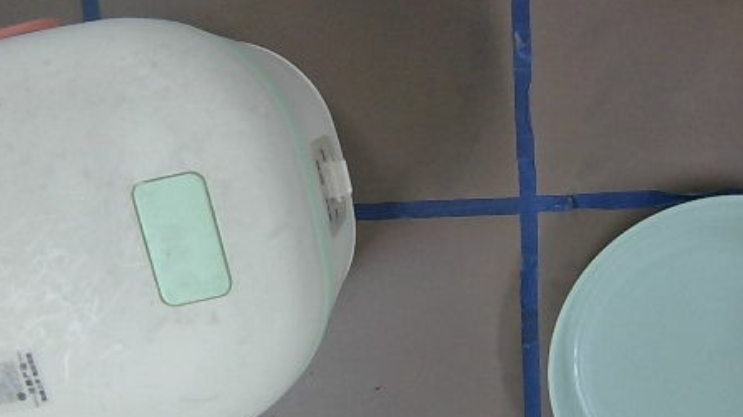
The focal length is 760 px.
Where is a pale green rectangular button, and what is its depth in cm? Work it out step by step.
Location: (174, 209)
Endpoints: (166, 177), (198, 300)
Size in pixels = √((198 - 166)² + (300 - 177)²) = 127 px
Real size ≈ 4.4 cm
Depth = focal length · real size / size in pixels = 760 · 4.4 / 127 = 26.3 cm
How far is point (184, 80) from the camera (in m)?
0.261
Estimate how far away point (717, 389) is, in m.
0.446
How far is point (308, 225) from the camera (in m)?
0.283
